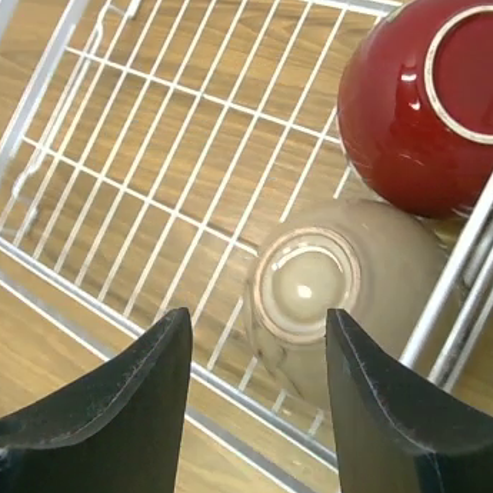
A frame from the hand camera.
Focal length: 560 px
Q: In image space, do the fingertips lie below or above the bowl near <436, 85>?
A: Below
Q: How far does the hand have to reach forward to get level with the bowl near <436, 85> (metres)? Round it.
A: 0.12 m
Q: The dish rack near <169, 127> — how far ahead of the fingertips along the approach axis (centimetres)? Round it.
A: 30 cm
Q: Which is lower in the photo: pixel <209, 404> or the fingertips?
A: Pixel <209, 404>
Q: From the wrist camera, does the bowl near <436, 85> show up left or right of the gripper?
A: Right
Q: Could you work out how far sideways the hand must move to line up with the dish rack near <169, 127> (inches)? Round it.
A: 3 in to the left
